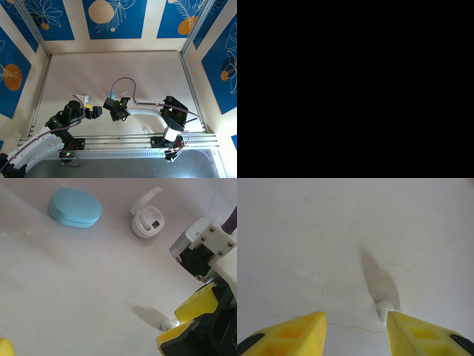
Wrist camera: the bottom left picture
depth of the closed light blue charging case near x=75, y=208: 26 centimetres
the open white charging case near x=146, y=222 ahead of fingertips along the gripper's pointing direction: 24 centimetres
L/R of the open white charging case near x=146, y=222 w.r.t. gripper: right
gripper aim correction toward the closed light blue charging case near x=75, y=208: 6 centimetres to the left, 2 centimetres up
